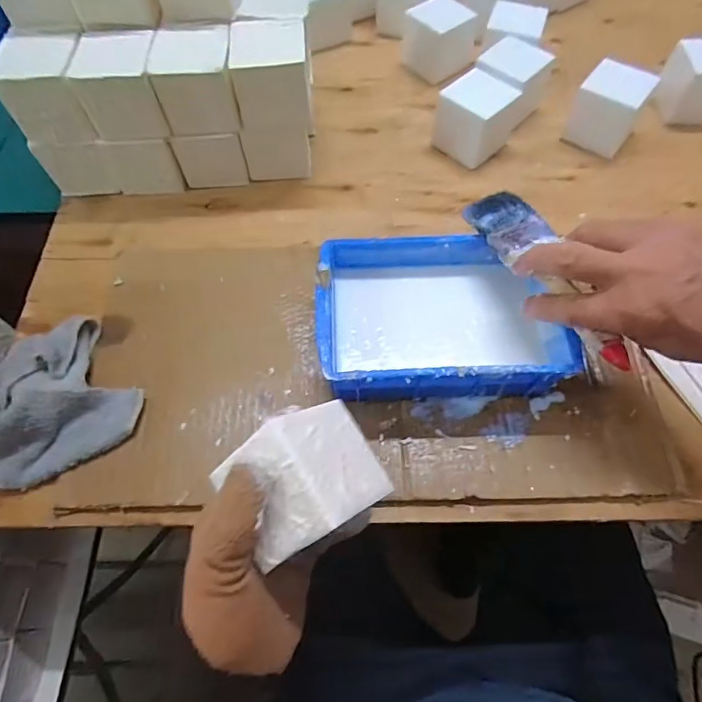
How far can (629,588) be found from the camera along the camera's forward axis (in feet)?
1.764

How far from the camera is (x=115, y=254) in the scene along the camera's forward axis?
506mm

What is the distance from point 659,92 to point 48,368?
2.359 ft

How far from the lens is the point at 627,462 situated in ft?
1.278

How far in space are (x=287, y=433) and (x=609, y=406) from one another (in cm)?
29.2

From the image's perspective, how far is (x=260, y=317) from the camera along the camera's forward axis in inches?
18.21

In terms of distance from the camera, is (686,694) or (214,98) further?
(686,694)

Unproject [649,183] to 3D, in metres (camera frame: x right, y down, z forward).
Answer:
(0.336, -0.188, 0.545)

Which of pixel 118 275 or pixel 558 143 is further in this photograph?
pixel 558 143

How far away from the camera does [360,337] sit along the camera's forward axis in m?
0.417

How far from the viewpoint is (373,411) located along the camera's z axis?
0.412 metres

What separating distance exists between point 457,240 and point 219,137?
0.885 feet

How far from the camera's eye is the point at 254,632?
0.913 feet

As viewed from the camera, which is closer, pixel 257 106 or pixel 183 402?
pixel 183 402

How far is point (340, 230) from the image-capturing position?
20.36 inches

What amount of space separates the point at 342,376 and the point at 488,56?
43.3 cm

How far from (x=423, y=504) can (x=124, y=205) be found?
0.445 m

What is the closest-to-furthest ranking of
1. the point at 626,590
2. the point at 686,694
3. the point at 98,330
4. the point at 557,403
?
the point at 557,403, the point at 98,330, the point at 626,590, the point at 686,694

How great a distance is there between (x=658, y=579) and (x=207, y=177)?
1.224 m

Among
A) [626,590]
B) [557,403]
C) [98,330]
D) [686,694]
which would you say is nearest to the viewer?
[557,403]

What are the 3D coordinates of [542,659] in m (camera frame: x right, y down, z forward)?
(0.195, 0.314, 0.495)

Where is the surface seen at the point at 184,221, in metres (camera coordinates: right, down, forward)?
(-0.181, -0.140, 0.525)

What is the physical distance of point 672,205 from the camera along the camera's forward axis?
0.523 meters
